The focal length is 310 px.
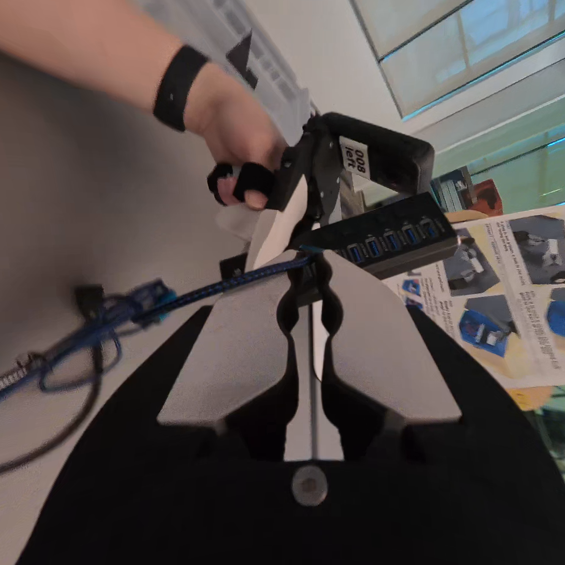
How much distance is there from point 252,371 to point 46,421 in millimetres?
252

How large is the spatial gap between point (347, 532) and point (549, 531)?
3.2cm

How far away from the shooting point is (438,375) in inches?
2.76

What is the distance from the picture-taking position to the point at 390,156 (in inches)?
9.01

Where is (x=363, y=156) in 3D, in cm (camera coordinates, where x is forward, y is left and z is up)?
(25.1, -7.0, 10.8)

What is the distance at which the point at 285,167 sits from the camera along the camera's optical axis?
217mm

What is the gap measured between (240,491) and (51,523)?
3.1cm

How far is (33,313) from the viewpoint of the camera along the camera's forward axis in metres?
0.26

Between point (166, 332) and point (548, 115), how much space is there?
3978mm

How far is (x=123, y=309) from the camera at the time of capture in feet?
1.01

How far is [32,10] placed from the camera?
226 millimetres

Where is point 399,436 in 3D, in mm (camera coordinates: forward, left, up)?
(60, -24, -31)

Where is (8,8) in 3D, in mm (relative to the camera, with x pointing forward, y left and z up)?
(224, 185, 188)

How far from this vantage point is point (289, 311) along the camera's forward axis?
0.330ft

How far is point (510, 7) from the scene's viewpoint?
226.8 cm

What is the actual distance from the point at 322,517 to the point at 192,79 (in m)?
0.31

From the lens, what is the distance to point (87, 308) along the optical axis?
0.28 meters

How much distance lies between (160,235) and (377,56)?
10.546ft
